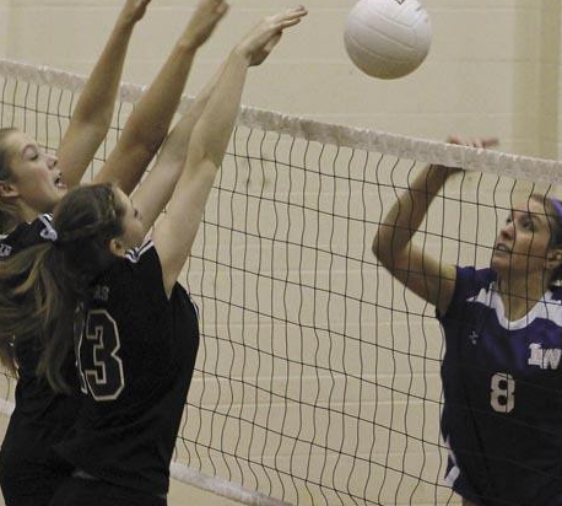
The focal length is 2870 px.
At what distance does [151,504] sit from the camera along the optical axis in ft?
22.2

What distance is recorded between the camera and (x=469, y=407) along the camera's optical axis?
8.28 metres

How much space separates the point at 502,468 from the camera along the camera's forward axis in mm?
8176

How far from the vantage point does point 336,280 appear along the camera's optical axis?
1287cm

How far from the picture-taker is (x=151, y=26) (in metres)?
12.5

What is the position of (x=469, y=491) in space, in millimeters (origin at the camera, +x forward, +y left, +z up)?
(8247, -542, -687)

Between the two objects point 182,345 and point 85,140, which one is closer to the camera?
point 182,345

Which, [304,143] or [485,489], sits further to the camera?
[304,143]

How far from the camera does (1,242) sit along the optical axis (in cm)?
764

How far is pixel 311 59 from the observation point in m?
12.7

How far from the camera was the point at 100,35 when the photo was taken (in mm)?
12401

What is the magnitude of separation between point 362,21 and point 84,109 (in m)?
0.85

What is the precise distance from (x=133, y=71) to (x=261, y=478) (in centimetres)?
193

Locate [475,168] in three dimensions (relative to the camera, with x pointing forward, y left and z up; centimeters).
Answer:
(773, -52, 23)

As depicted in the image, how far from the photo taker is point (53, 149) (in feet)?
40.3

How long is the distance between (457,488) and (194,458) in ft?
14.9

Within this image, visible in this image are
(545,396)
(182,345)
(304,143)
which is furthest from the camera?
(304,143)

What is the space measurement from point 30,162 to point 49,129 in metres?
4.58

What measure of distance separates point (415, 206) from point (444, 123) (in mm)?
4698

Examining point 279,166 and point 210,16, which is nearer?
point 210,16

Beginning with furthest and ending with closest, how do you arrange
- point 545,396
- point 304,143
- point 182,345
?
1. point 304,143
2. point 545,396
3. point 182,345

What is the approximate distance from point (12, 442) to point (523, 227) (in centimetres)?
168

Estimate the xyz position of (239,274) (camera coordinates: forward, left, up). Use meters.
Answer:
(12.79, 0.18, -0.10)
